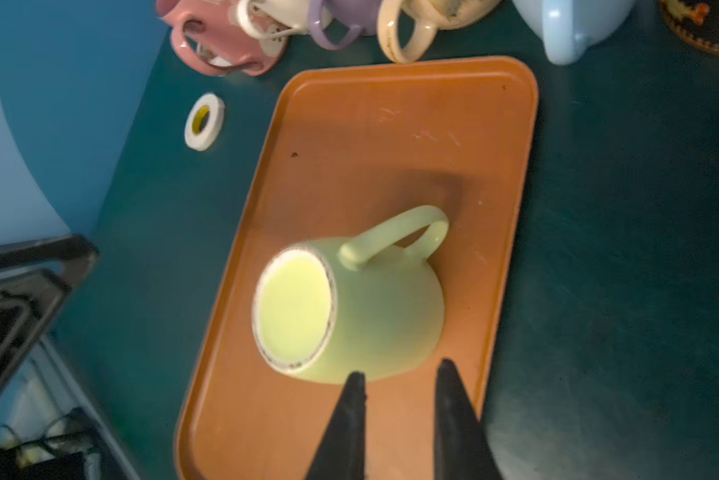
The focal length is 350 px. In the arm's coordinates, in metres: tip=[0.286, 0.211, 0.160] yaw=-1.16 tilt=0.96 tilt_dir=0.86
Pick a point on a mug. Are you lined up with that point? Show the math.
Mug: at (350, 303)
Spot straight below the gripper: (509, 362)
Gap right in the image ≈ -0.054 m
Gap up in the image ≈ 0.028 m
Image right, in the arm's axes = (cos(yaw), sin(yaw)) = (cos(-1.16), sin(-1.16)) = (0.399, -0.917)
Image up, in the arm's axes = (-sin(yaw), cos(yaw)) = (0.917, 0.399)
Move = gap right × image right + gap up × image up = -0.054 × (0.399, -0.917) + 0.028 × (0.917, 0.399) = (0.004, 0.061) m
Target = tip + move = (0.286, 0.211) + (0.004, 0.061) = (0.290, 0.272) m
Distance to move = √(0.004² + 0.061²) = 0.061 m
Lined up (within 0.02 m)? 0.061 ≥ 0.02, so no
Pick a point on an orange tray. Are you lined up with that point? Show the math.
Orange tray: at (384, 139)
Spot straight below the gripper: (509, 362)
Gap right in the image ≈ -0.086 m
Gap up in the image ≈ 0.165 m
Image right, in the arm's axes = (cos(yaw), sin(yaw)) = (cos(-1.16), sin(-1.16)) = (0.399, -0.917)
Image up, in the arm's axes = (-sin(yaw), cos(yaw)) = (0.917, 0.399)
Move = gap right × image right + gap up × image up = -0.086 × (0.399, -0.917) + 0.165 × (0.917, 0.399) = (0.117, 0.145) m
Target = tip + move = (0.286, 0.211) + (0.117, 0.145) = (0.403, 0.356) m
Distance to move = √(0.117² + 0.145²) = 0.186 m
Lined up (within 0.02 m)? 0.186 ≥ 0.02, so no
